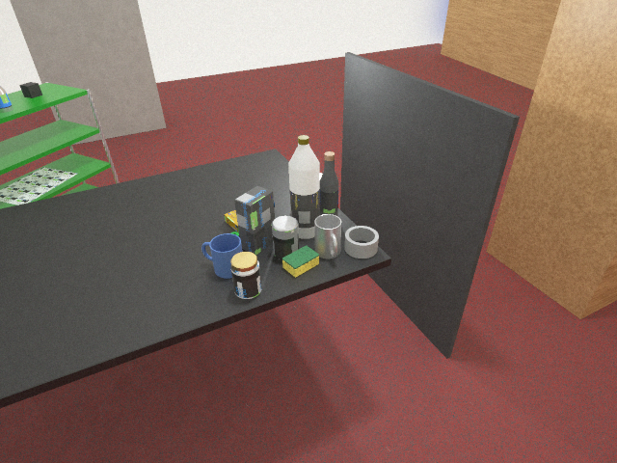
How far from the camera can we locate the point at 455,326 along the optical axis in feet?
5.16

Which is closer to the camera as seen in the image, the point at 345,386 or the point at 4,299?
the point at 4,299

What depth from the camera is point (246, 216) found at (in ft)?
3.74

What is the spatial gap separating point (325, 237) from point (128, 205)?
74.5 centimetres

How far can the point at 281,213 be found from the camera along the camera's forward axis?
1387mm

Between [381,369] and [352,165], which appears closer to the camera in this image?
[381,369]

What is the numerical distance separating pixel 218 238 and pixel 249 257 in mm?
154

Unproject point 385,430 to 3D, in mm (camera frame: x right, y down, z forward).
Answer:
(268, 695, 1444)

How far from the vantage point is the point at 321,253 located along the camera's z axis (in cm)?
118.4

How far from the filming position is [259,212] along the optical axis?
115.3 centimetres

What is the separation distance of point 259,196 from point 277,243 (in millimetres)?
140

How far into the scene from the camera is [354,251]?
1.18 metres

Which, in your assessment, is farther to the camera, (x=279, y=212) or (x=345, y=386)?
(x=345, y=386)

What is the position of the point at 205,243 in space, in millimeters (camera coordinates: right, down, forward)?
(-281, 33, 1130)

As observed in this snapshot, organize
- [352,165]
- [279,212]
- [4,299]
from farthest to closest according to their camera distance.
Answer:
[352,165] > [279,212] > [4,299]

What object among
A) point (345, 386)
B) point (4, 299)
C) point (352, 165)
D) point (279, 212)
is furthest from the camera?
point (352, 165)

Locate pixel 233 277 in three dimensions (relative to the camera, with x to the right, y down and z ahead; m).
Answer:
(-0.186, 0.114, 1.028)

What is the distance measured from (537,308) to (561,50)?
109.6 centimetres

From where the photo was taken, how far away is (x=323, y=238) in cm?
115.0

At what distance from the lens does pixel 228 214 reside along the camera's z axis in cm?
133.7

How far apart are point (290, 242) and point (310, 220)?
0.12 m

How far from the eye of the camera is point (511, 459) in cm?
135.8

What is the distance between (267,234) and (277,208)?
0.21 metres
